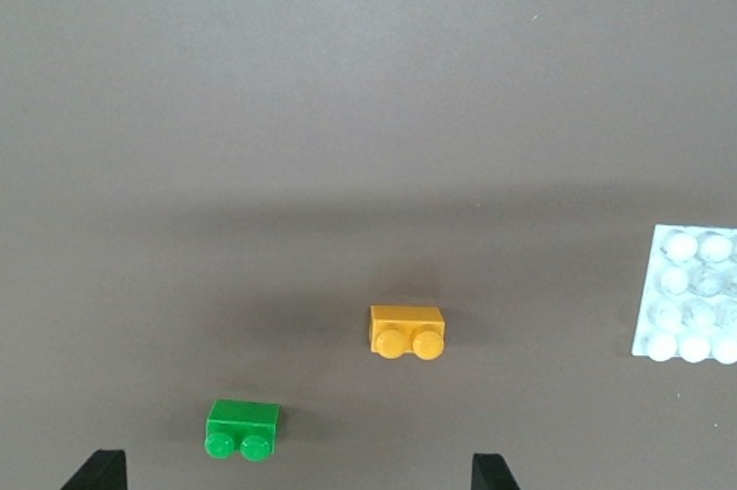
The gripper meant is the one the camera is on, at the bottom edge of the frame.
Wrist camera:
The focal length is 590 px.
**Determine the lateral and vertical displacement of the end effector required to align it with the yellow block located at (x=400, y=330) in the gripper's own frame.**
right 6.2 cm, down 4.1 cm

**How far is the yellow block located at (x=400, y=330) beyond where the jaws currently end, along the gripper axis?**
approx. 33.9 cm

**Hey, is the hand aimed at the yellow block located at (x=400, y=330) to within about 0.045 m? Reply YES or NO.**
NO

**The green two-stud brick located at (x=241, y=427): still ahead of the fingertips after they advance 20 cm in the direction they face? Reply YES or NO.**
YES

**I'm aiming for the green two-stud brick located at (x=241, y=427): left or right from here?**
left

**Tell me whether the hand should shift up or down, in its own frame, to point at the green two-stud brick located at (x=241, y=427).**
down

